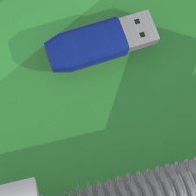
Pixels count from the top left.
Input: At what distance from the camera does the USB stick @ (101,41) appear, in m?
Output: 0.156 m
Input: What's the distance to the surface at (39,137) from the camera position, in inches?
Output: 6.0 in
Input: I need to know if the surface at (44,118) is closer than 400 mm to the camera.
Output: Yep
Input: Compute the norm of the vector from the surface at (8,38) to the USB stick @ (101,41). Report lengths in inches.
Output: 1.3 in
